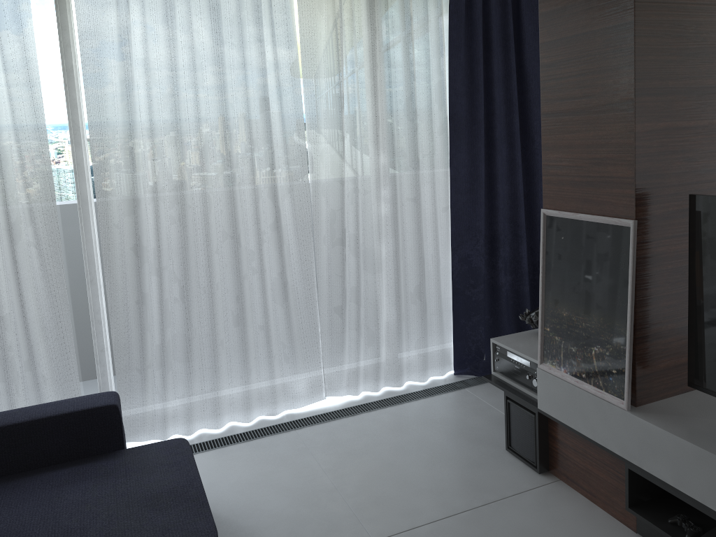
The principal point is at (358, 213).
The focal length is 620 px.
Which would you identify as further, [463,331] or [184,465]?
[463,331]

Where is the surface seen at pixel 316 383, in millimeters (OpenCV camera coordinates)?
(-243, 995, 3612)

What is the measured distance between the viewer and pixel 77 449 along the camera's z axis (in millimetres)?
2565

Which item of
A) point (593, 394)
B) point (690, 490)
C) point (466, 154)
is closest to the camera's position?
point (690, 490)

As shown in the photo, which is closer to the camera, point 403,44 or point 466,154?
point 403,44

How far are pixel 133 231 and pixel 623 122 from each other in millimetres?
2295

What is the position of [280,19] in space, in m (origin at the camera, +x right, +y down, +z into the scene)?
(-0.42, -1.05, 3.34)

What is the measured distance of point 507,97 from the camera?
391cm

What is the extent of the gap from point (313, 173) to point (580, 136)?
1.55 metres

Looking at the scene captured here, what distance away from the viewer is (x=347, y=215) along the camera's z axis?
143 inches

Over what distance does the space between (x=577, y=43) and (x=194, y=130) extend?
6.26ft

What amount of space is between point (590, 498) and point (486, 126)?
2214 mm

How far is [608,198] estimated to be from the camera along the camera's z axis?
2307 millimetres

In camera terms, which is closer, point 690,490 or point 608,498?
point 690,490

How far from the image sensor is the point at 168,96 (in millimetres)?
3143

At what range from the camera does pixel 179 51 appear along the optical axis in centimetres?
316

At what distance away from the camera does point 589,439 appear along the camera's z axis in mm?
2453

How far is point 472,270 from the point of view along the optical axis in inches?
155

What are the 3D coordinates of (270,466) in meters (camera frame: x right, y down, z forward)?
(-0.42, 1.23, 2.99)

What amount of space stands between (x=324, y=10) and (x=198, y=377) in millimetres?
2142

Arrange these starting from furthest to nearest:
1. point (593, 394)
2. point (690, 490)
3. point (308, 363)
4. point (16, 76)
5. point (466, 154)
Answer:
point (466, 154), point (308, 363), point (16, 76), point (593, 394), point (690, 490)

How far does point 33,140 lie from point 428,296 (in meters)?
2.38

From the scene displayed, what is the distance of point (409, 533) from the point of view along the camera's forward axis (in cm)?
243
